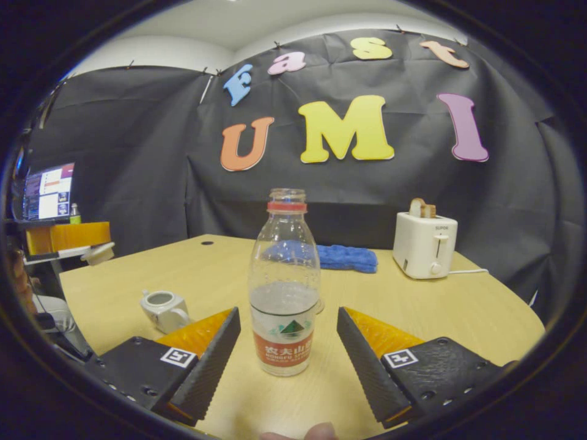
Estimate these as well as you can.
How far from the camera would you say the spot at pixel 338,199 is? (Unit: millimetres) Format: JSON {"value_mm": 669}
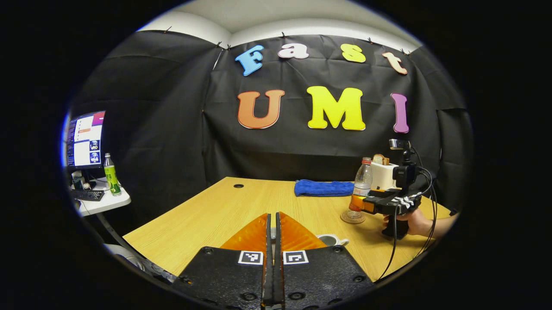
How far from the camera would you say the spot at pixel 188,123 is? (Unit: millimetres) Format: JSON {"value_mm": 769}
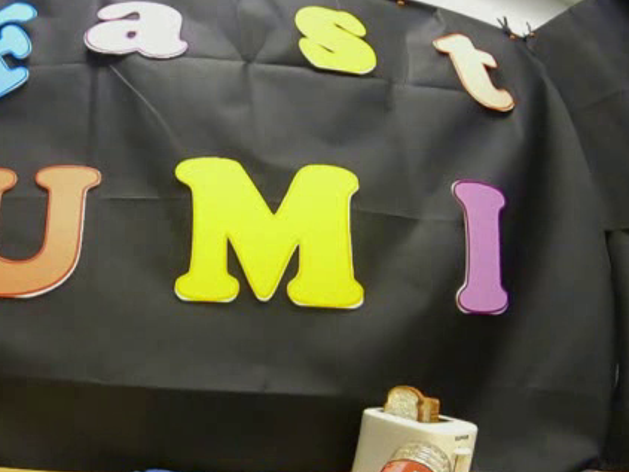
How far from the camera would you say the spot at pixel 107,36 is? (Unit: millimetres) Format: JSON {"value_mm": 956}
